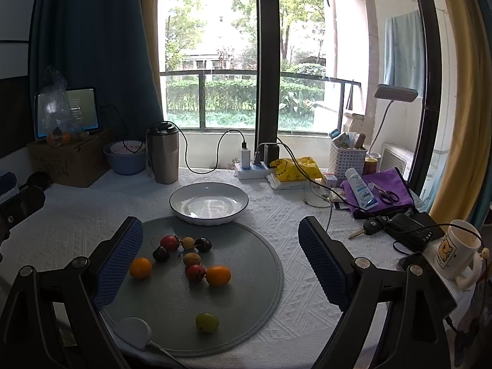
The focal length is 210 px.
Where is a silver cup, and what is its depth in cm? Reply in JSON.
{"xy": [163, 153], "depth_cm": 57.2}
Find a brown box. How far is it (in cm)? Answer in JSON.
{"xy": [67, 162], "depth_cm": 50.9}
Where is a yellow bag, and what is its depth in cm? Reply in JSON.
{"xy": [287, 171], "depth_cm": 55.3}
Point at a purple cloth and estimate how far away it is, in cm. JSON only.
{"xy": [390, 188], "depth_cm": 43.4}
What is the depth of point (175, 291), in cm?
26.5
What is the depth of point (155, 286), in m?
0.271
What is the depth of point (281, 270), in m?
0.300
